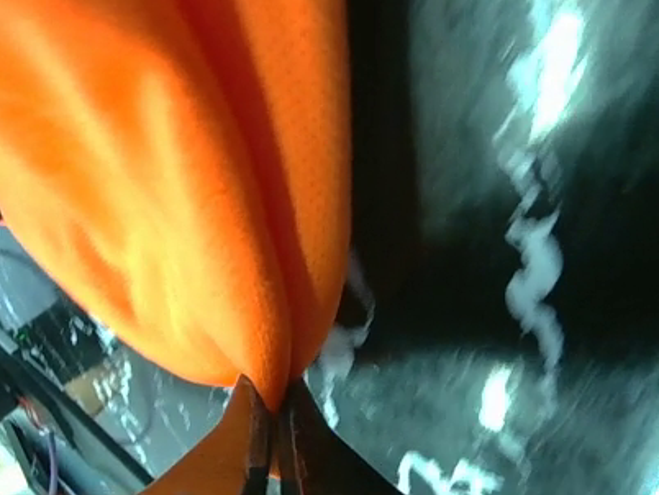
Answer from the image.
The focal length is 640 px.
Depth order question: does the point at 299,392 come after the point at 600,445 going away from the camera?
Yes
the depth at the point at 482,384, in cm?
~11.7 centimeters
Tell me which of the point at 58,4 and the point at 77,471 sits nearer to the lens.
The point at 58,4
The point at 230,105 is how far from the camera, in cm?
~10.9 centimeters
